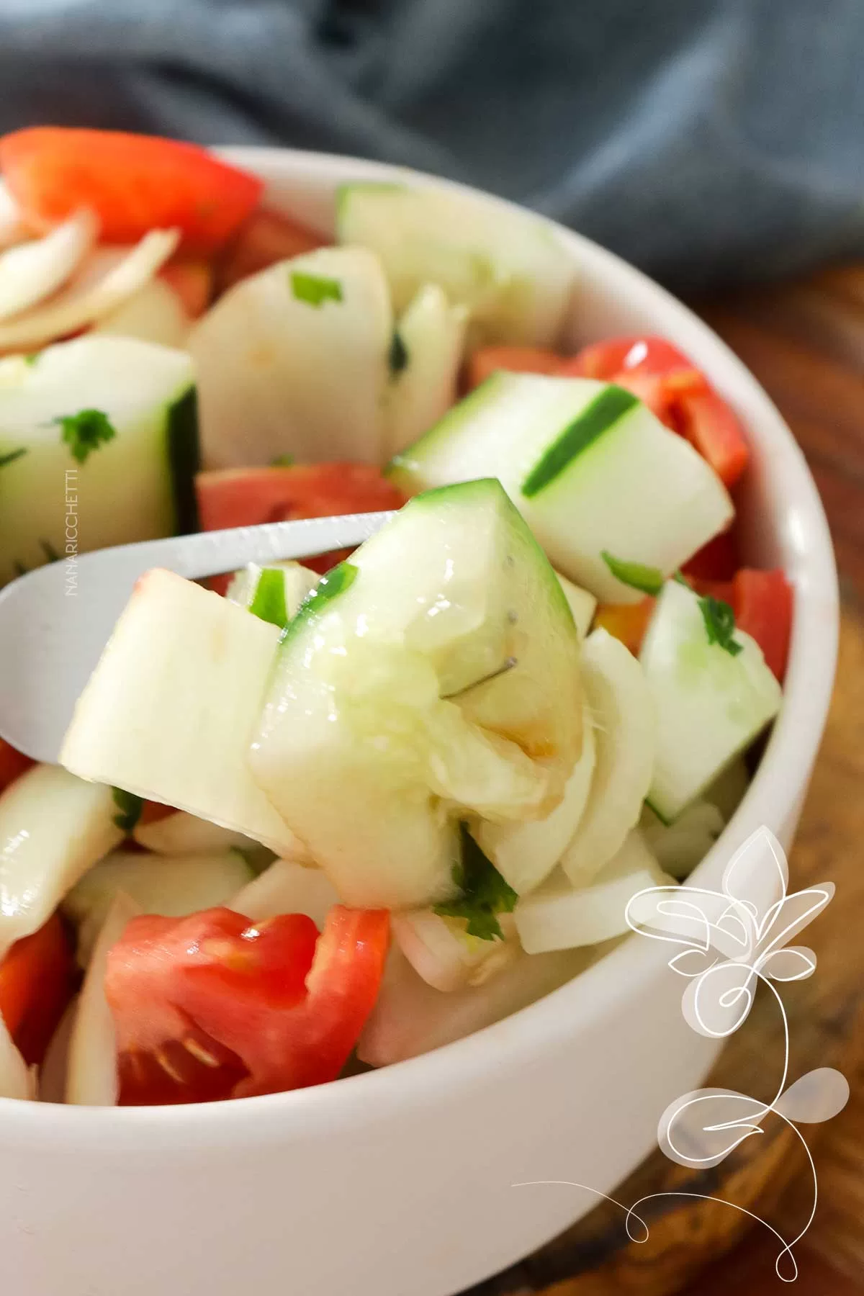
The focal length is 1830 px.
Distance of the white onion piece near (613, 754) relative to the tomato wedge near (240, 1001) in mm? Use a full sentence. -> A string stretched from the tomato wedge near (240, 1001) to the white onion piece near (613, 754) would measure 44 millimeters.
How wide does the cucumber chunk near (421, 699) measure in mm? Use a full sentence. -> To grasp the cucumber chunk near (421, 699), the gripper must open about 29 millimeters.
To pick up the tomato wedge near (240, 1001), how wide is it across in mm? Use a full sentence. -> A grasp on the tomato wedge near (240, 1001) requires a jaw opening of about 18 millimeters.
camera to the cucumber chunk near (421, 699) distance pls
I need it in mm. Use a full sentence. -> Along the camera's viewing axis, the cucumber chunk near (421, 699) is 164 millimeters out.
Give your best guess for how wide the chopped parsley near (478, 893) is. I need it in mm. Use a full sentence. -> Width-wise, the chopped parsley near (478, 893) comes in at 7 millimeters.
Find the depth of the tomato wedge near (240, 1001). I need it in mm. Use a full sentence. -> The distance from the camera to the tomato wedge near (240, 1001) is 176 millimeters.
